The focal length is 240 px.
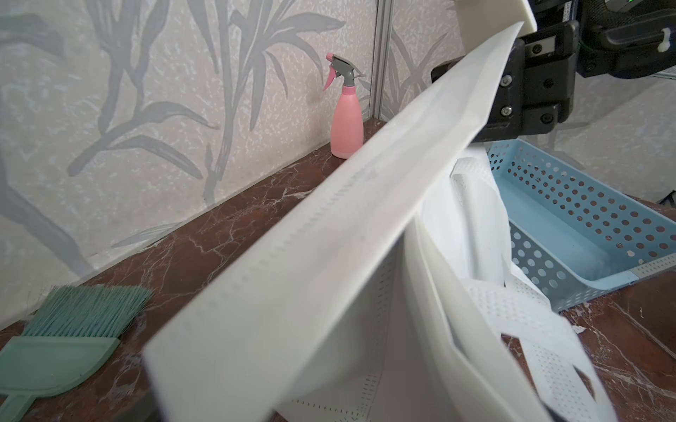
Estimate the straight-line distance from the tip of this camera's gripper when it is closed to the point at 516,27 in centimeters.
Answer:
23.0

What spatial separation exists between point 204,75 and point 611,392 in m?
0.664

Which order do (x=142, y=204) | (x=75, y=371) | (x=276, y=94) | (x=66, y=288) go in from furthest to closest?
(x=276, y=94), (x=142, y=204), (x=66, y=288), (x=75, y=371)

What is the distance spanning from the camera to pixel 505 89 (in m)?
0.172

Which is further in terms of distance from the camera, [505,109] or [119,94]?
[119,94]

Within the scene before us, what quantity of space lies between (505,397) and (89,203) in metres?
0.495

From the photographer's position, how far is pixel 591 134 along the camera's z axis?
0.542m

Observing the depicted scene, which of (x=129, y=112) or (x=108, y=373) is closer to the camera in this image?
(x=108, y=373)

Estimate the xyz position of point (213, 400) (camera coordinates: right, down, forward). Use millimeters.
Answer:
(-27, 39, 52)

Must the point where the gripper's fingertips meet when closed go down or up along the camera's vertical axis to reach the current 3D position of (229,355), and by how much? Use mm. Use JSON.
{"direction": "up", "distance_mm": 17}

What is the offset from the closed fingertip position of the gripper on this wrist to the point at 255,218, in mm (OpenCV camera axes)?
(-151, -35, 341)

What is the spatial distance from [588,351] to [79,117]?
684 mm

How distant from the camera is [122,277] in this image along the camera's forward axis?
345mm

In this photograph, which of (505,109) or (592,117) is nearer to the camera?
(505,109)

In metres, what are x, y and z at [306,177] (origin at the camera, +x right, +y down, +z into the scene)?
(-0.069, -0.067, 0.534)

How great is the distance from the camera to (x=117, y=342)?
0.905 ft

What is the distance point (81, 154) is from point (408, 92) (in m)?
0.773

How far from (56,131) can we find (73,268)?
0.624 feet

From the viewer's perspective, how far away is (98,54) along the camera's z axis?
299mm

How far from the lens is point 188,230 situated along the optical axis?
0.414m

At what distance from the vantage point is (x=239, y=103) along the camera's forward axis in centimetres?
46.7

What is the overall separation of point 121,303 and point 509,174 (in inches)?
28.00

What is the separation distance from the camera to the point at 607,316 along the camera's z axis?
30.6 centimetres

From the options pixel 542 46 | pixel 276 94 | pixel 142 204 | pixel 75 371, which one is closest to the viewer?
pixel 542 46

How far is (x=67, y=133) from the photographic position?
30.2 cm

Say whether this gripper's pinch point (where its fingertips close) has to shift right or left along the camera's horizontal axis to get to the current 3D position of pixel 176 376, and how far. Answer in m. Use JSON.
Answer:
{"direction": "left", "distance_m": 0.037}

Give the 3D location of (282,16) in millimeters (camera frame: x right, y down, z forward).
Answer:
(-108, -359, 468)
